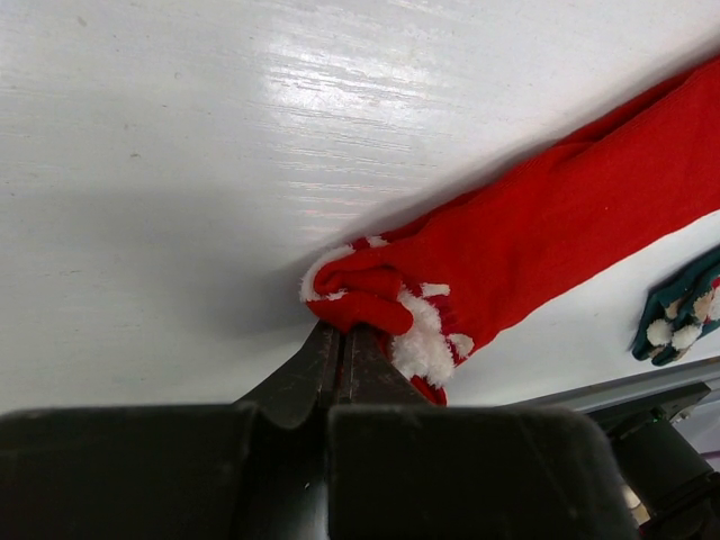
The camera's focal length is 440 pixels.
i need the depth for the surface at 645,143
5.6 in
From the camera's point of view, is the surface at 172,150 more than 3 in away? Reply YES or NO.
YES
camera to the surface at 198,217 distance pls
4.3 in
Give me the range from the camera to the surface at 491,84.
4.5 in
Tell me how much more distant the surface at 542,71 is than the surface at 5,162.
1.2 in
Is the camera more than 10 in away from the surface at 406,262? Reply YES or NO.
NO
